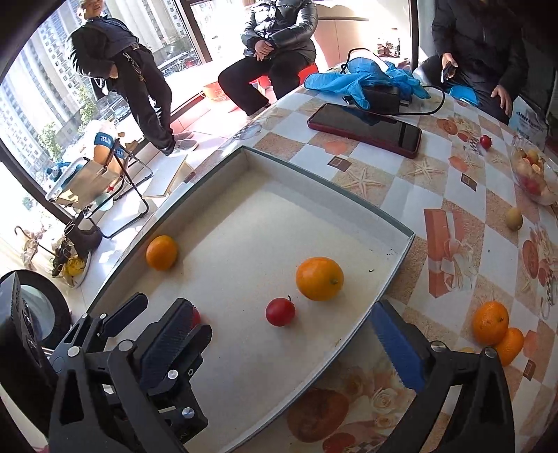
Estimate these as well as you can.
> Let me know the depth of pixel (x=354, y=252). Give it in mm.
180 mm
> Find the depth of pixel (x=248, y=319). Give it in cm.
16.9 cm
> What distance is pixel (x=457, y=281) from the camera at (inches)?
5.7 in
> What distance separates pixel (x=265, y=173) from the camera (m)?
0.242 m
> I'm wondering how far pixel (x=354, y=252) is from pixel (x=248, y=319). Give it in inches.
4.2 in
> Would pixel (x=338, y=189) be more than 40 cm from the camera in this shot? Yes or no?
no
